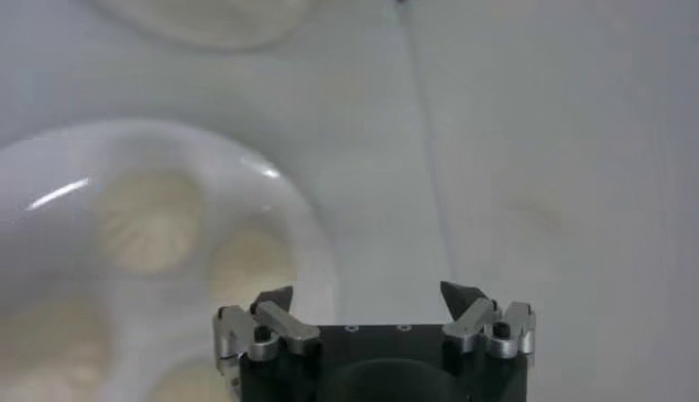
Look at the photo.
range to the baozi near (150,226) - 30.1 cm
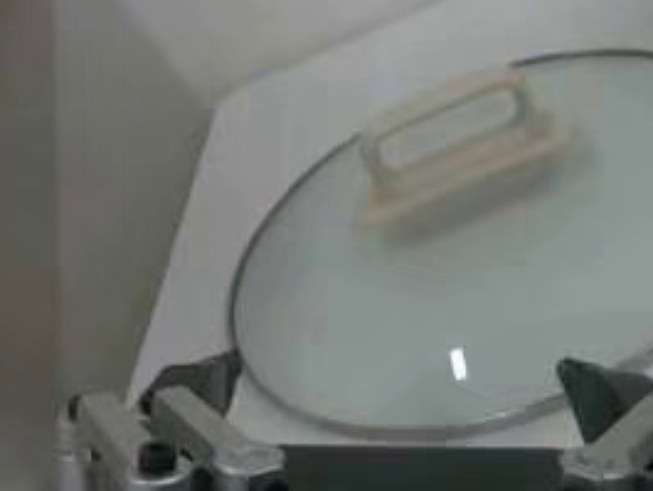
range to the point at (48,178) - 77.3 cm
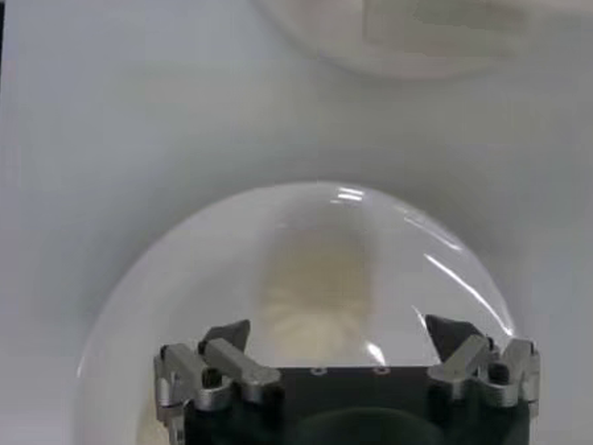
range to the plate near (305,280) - 31.0 cm
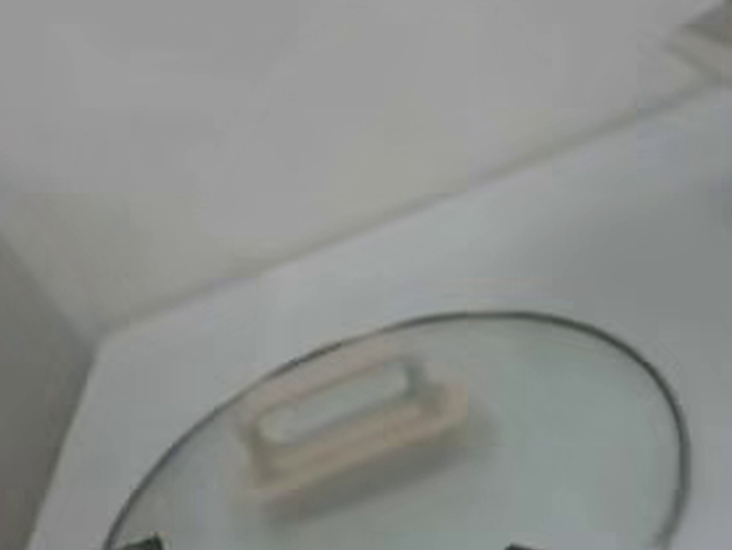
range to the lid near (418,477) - 39.6 cm
